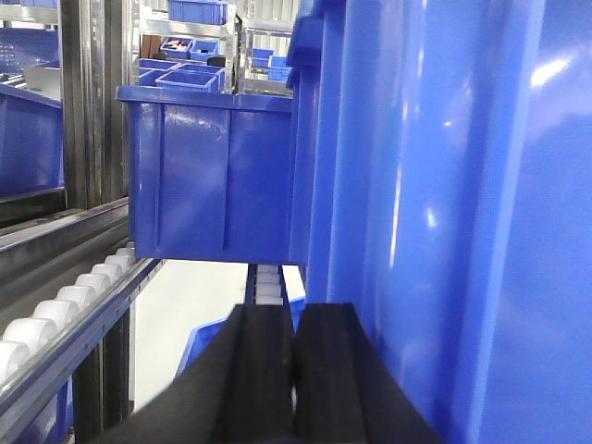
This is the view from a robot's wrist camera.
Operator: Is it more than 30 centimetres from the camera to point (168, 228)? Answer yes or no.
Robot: yes
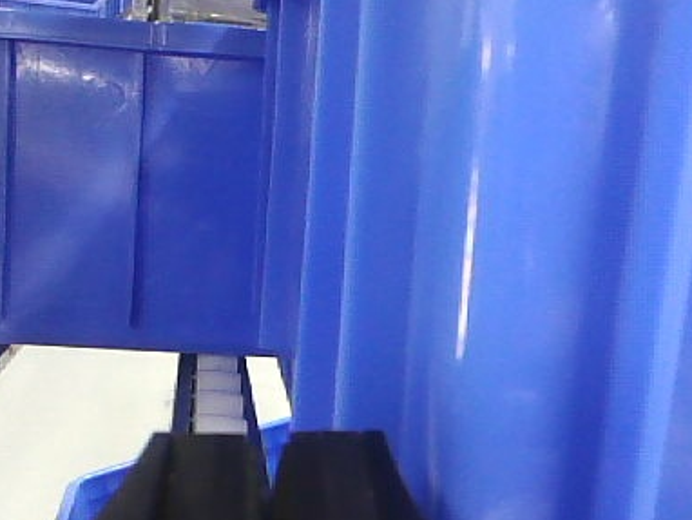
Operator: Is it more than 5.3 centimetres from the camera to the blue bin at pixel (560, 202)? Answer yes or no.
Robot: yes
